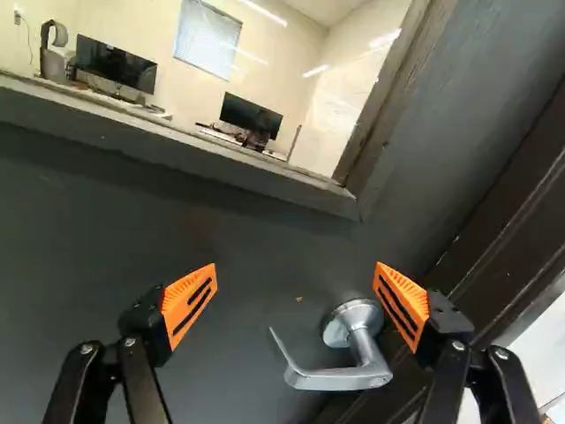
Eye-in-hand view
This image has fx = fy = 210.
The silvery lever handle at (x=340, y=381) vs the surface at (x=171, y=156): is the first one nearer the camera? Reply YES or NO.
NO
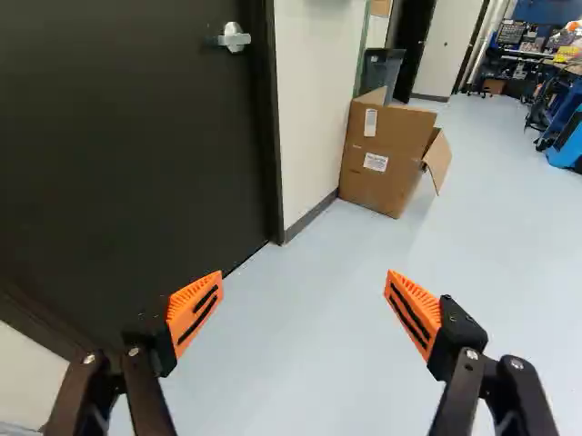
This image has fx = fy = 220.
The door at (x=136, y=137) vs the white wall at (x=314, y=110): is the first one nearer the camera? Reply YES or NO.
YES
